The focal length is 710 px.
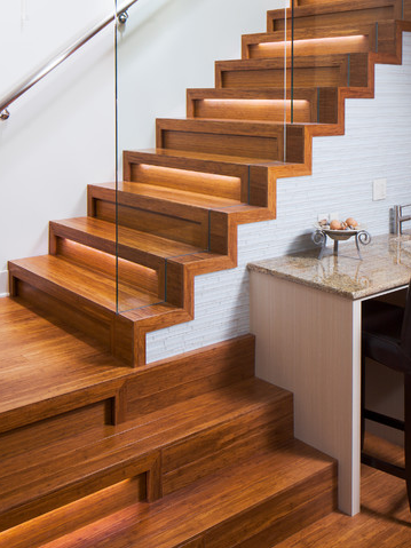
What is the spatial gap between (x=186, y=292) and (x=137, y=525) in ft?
3.05

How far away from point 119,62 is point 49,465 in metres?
1.52

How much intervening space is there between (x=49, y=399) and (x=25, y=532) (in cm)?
45

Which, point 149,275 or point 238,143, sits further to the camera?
point 238,143

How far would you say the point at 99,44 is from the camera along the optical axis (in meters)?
4.02

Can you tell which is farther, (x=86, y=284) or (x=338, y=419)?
(x=86, y=284)

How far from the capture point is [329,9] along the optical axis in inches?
143

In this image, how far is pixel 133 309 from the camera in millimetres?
2857

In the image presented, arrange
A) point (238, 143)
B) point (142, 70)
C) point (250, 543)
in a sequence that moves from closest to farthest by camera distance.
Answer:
1. point (250, 543)
2. point (142, 70)
3. point (238, 143)

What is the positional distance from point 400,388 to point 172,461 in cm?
121

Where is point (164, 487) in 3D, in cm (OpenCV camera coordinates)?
(-15, 77, 252)

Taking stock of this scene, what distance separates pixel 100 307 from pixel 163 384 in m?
0.45

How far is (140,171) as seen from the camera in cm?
335

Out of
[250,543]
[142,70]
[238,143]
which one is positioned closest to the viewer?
[250,543]

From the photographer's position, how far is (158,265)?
2.95m

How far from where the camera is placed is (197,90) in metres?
3.53

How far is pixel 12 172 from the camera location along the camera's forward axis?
150 inches

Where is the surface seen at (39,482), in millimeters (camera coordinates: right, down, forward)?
(-534, 671, 2280)

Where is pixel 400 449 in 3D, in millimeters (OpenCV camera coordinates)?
(893, 803, 3211)

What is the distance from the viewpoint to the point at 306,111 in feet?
11.1

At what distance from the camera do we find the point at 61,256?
3.94 meters

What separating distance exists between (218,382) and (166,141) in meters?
1.24

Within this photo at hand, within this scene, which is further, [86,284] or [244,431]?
[86,284]
